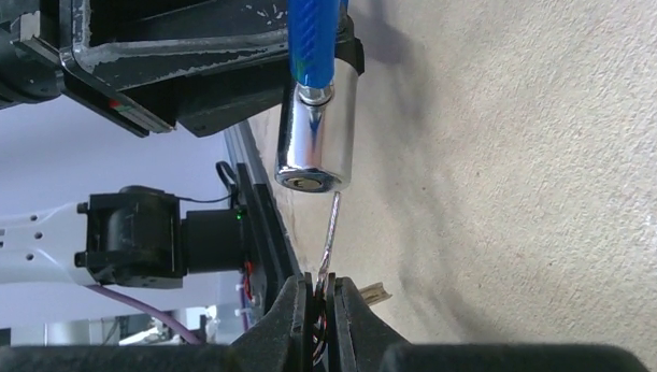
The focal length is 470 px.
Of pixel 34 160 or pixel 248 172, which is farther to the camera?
pixel 34 160

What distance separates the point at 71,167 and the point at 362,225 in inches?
24.38

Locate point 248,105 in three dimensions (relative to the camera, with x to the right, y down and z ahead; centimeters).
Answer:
(-3.1, -3.1, 18.4)

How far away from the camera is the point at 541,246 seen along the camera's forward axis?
0.352 feet

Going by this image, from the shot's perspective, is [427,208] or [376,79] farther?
[376,79]

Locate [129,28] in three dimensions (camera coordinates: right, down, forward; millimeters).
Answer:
(-66, -52, 155)

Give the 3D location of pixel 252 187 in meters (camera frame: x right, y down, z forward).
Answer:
(-0.079, 0.002, 0.483)

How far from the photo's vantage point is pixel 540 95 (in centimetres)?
10.6

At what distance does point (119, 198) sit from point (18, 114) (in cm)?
34.2

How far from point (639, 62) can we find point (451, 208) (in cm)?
6.9

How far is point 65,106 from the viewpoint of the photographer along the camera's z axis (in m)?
0.643

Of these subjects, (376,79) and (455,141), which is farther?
(376,79)

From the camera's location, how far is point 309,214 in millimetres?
297

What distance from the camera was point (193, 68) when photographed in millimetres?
151

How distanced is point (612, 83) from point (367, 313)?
67 mm

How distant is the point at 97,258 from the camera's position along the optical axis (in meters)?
0.384

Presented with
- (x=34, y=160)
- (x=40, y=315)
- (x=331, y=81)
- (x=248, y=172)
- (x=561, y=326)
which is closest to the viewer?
(x=561, y=326)

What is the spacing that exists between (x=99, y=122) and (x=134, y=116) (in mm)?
553

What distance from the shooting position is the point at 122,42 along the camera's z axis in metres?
0.152

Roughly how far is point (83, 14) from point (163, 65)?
0.027 meters

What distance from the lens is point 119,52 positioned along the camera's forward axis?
138 mm

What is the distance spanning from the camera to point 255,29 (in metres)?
0.148

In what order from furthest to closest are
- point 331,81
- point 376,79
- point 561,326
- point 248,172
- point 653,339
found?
point 248,172 → point 376,79 → point 331,81 → point 561,326 → point 653,339
